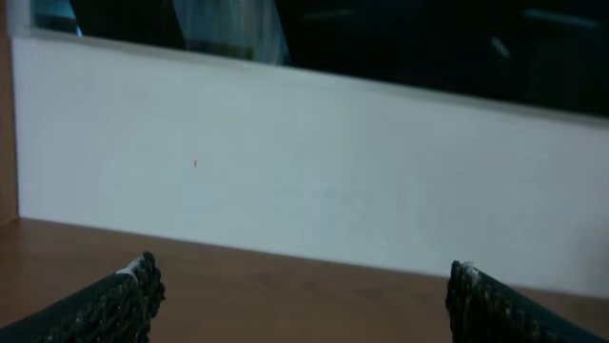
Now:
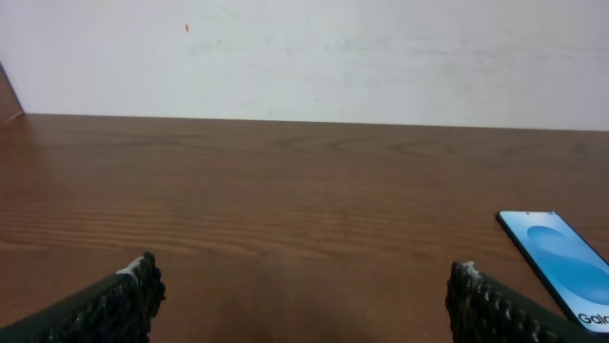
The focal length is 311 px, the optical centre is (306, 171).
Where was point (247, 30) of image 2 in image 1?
[247, 171]
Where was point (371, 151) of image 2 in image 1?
[347, 295]
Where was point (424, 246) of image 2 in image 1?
out of view
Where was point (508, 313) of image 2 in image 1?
on the gripper
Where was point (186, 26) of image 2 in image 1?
[195, 162]
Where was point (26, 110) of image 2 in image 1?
[21, 215]
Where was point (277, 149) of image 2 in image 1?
[257, 283]
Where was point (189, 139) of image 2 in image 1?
[174, 263]
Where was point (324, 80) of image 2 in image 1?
[309, 220]
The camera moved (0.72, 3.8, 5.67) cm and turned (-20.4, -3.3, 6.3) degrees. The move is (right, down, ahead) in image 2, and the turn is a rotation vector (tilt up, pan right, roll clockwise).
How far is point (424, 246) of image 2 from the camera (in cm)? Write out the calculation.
Match in image 1: out of view, so can't triangulate
Depth: about 33.7 cm
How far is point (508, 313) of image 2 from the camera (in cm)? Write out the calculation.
Match in image 1: it moves with the camera, so can't triangulate
Depth: about 7.2 cm
